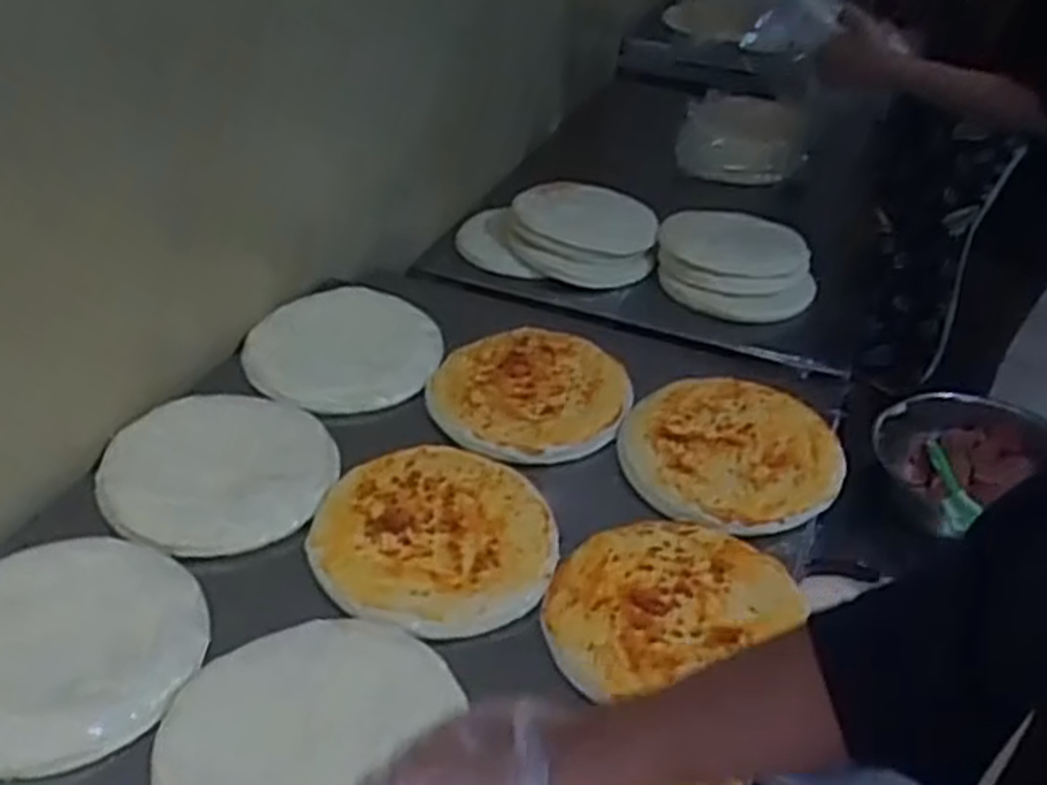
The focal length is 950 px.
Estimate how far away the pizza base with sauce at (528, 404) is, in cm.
95.4
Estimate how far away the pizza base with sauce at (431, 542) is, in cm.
80.0
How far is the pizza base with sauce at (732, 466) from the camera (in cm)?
88.9
